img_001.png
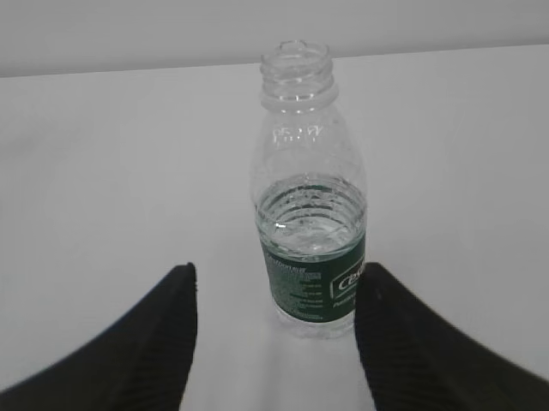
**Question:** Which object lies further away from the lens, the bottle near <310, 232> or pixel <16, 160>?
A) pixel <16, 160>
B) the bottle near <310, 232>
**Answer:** A)

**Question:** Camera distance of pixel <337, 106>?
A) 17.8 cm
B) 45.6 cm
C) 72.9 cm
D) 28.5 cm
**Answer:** B)

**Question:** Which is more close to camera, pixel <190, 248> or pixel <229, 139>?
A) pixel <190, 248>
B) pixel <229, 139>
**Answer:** A)

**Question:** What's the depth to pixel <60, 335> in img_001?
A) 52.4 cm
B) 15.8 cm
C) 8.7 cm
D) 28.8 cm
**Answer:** D)

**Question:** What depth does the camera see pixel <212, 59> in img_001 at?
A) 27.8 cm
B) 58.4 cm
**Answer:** B)

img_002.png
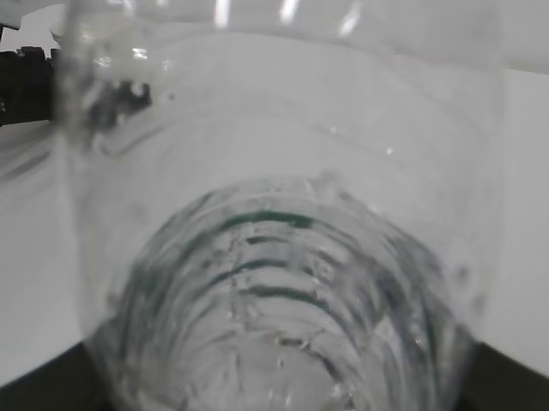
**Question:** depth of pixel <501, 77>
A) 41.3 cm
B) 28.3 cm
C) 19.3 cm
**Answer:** A)

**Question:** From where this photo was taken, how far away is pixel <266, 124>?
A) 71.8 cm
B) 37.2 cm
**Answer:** B)

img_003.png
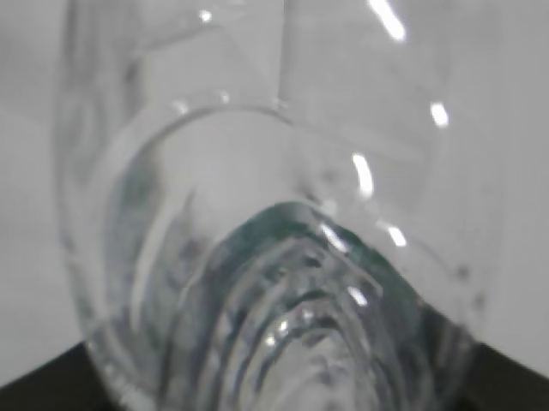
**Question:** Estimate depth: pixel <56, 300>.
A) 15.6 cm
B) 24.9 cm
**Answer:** B)

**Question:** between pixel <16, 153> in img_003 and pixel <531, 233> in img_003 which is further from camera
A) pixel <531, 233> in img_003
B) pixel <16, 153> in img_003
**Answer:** A)

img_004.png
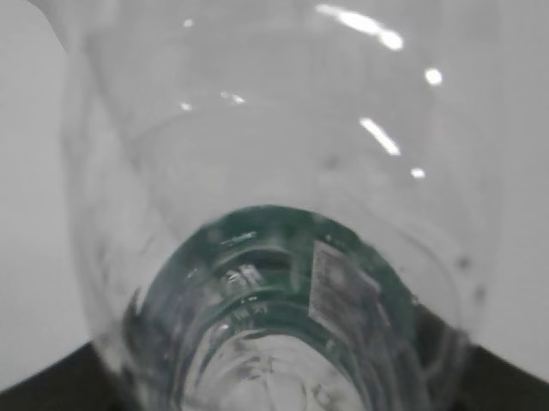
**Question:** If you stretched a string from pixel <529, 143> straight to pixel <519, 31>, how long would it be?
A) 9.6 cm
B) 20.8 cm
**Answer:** A)

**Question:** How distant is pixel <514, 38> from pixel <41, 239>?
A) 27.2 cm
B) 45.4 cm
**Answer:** B)

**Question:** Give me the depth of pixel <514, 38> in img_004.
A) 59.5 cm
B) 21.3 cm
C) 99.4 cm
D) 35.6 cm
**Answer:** D)

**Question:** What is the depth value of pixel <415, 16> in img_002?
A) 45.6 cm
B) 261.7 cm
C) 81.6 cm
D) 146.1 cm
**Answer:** A)

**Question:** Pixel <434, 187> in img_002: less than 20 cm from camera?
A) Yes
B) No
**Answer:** B)

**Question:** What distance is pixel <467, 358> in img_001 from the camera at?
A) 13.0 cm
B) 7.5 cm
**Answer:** B)

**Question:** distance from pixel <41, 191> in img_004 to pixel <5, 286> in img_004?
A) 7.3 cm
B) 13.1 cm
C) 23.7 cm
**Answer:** B)

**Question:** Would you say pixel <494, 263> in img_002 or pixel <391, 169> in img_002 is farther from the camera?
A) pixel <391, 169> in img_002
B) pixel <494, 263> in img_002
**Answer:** A)

